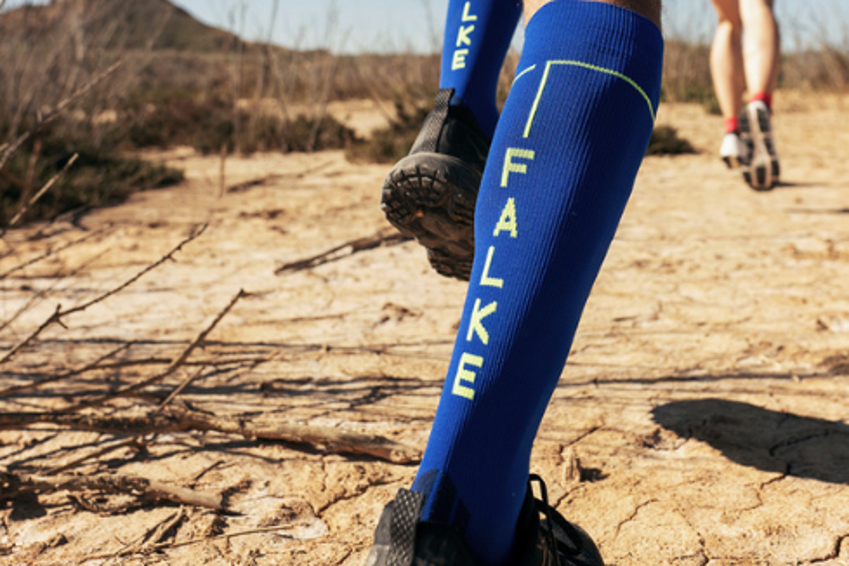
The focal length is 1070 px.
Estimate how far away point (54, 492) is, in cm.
107.4
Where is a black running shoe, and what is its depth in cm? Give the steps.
Position in the image: (440, 186)
Endpoints: (434, 269), (447, 89)
Apparent size = √((447 - 434)² + (269 - 89)²) = 180 px
Real size ≈ 18.0 cm
Distance = focal length × real size / apparent size = 1070 × 18.0 / 180 = 107.0 cm
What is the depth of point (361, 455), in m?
1.15
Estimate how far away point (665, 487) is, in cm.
109.7
